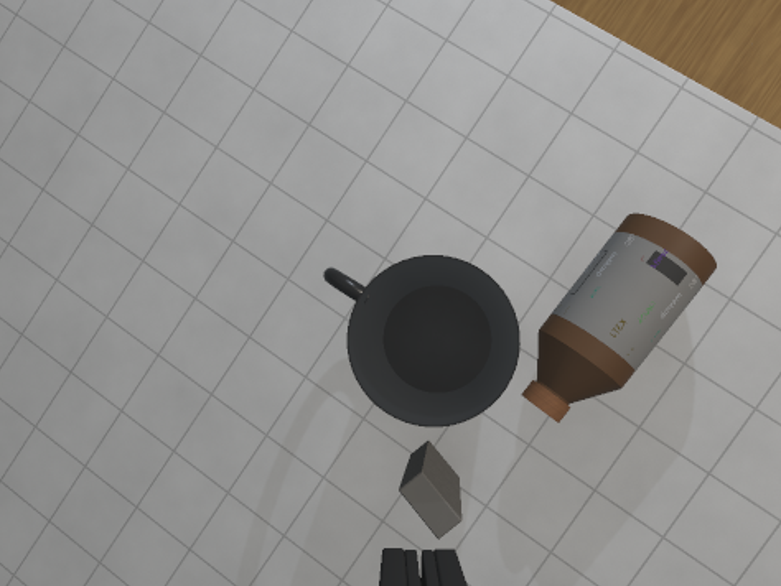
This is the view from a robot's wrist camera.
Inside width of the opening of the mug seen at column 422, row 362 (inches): 3.6
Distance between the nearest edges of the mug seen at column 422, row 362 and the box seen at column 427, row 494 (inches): 1.1
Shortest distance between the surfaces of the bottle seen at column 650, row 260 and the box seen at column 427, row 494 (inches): 2.8
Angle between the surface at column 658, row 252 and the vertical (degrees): 76
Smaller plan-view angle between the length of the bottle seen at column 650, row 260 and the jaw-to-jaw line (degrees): 53
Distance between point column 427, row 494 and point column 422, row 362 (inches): 4.8
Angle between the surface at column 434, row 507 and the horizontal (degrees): 1
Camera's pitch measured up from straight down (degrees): 7
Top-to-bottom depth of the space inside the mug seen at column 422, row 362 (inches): 4.4
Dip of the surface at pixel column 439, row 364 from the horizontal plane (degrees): 0
